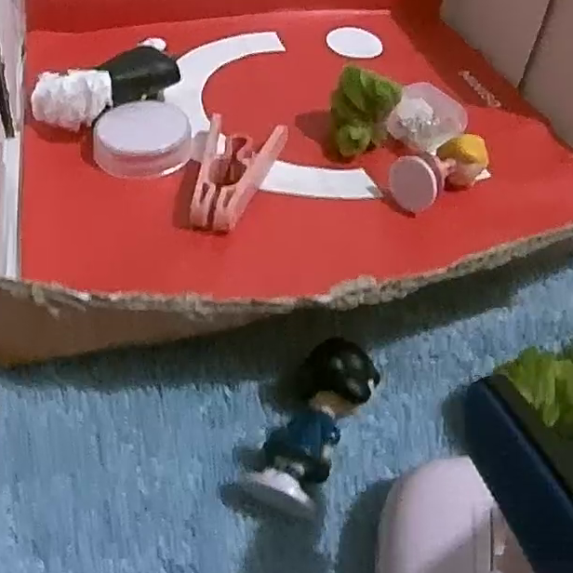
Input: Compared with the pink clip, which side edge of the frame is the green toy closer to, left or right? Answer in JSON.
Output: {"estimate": "right"}
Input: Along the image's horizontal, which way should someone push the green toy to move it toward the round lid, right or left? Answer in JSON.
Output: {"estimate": "left"}
